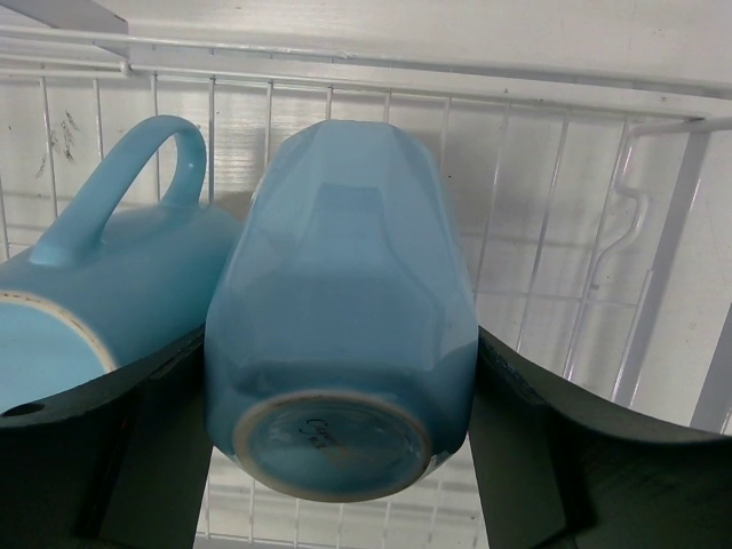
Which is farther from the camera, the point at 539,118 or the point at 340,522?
the point at 340,522

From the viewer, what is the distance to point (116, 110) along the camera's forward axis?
0.804ft

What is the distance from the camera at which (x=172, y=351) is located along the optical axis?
0.366 ft

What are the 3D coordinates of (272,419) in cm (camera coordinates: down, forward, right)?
(3.3, 10.3, -2.1)

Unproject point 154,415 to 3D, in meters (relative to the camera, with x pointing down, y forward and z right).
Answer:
(0.029, 0.093, -0.044)

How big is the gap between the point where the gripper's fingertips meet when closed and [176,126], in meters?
0.10

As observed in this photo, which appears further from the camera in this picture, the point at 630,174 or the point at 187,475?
the point at 630,174

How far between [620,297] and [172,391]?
25.0cm

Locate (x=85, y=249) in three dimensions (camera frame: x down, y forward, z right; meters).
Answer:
(-0.008, 0.131, -0.083)

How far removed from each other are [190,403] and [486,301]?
19.2 centimetres

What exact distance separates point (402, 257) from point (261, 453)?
0.197 ft

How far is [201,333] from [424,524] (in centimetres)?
25.5

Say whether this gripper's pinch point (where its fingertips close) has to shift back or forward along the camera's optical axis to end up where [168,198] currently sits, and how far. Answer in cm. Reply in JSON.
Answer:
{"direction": "forward", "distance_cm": 4.0}

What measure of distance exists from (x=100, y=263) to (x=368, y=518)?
26.0 cm

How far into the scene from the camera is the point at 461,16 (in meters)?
0.22

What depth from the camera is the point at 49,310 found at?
11.6 centimetres

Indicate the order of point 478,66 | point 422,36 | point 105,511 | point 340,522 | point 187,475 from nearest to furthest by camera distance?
point 105,511
point 187,475
point 478,66
point 422,36
point 340,522

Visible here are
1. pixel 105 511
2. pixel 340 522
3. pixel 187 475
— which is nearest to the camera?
pixel 105 511

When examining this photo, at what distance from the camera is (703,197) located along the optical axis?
242mm

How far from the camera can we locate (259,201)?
0.440 ft

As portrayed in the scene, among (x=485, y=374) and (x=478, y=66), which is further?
(x=478, y=66)

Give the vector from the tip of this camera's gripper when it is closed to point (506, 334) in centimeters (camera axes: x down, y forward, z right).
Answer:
(1.7, 11.9, 9.1)

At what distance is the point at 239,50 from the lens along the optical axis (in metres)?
0.22

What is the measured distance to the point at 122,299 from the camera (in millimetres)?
129

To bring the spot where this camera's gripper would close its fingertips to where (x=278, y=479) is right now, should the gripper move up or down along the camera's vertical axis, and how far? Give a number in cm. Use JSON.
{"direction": "down", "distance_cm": 3.5}

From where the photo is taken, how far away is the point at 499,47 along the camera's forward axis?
0.746 ft

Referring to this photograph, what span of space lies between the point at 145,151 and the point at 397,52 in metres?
0.14
